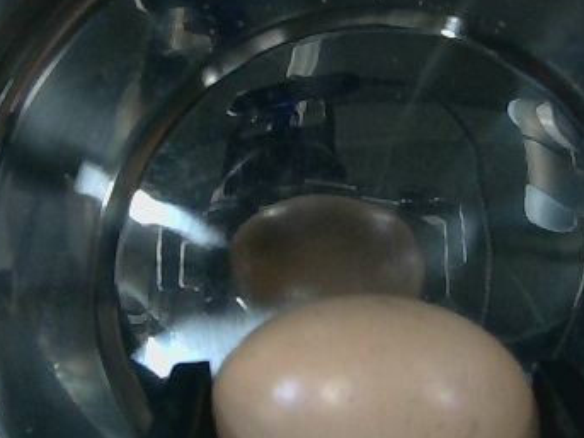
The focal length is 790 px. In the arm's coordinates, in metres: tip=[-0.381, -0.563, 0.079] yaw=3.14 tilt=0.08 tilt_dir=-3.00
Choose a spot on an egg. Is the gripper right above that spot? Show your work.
Egg: at (370, 409)
Going straight down, the gripper lands at: (370, 401)
Error right in the picture ≈ -0.005 m
Error up in the picture ≈ 0.015 m
Picture right, in the arm's axes = (cos(yaw), sin(yaw)) = (cos(3.14), sin(3.14)) = (-1.000, 0.002)
Picture up, in the arm's axes = (-sin(yaw), cos(yaw)) = (-0.002, -1.000)
Move = error right × picture right + error up × picture up = -0.005 × (-1.000, 0.002) + 0.015 × (-0.002, -1.000) = (0.005, -0.015) m
New position = tip + move = (-0.381, -0.563) + (0.005, -0.015) = (-0.376, -0.578) m
Distance to move = √(0.005² + (-0.015)²) = 0.016 m
Lined up (within 0.02 m)? 0.016 < 0.02, so yes
